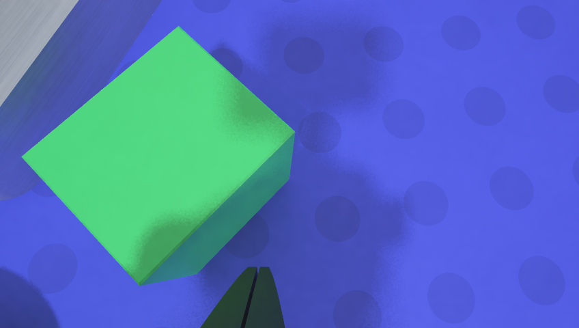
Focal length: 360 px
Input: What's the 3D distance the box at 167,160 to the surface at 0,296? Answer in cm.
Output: 14.8 cm
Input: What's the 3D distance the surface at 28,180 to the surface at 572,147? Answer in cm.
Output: 31.9 cm
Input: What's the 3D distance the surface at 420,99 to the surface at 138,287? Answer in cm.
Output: 19.9 cm
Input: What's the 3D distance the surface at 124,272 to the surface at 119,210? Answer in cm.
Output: 9.3 cm
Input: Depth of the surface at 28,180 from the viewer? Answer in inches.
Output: 7.9 in
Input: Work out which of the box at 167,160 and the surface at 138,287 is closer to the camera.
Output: the box at 167,160
